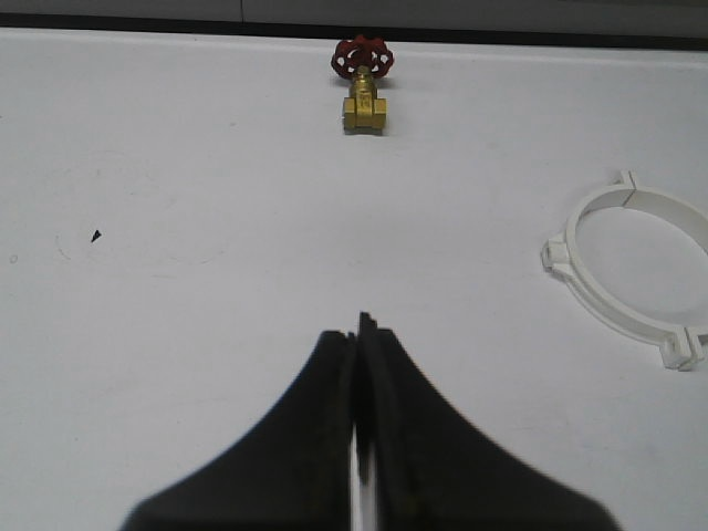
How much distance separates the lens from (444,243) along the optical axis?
1.277 feet

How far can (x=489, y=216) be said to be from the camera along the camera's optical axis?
40.7cm

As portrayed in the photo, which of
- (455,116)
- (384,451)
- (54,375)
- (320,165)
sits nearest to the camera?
(384,451)

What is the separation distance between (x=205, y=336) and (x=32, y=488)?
115 mm

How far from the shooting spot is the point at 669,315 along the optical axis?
0.367 m

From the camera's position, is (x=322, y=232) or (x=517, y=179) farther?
(x=517, y=179)

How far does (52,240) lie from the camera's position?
369 millimetres

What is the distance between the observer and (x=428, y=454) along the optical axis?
0.071 meters

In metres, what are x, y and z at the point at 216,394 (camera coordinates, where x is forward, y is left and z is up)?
(0.317, 0.081, -0.089)

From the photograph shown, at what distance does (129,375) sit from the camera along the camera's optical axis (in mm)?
320

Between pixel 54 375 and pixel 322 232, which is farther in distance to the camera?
pixel 322 232

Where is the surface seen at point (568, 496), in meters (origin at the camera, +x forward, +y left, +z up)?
(0.063, -0.024, -0.029)

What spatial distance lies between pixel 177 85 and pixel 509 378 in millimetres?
354

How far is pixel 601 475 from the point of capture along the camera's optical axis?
12.01 inches

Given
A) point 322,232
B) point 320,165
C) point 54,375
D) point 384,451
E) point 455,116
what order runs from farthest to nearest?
point 455,116
point 320,165
point 322,232
point 54,375
point 384,451

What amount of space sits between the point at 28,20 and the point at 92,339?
1.117 feet

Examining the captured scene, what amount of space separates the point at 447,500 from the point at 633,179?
1.348 ft

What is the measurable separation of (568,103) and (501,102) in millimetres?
59

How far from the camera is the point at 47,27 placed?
0.498 metres

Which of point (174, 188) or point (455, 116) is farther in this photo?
point (455, 116)

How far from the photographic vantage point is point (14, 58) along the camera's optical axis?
0.472 meters

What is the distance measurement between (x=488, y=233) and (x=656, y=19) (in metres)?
0.310

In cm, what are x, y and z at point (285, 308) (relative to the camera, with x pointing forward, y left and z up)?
(35.1, 4.5, -4.3)
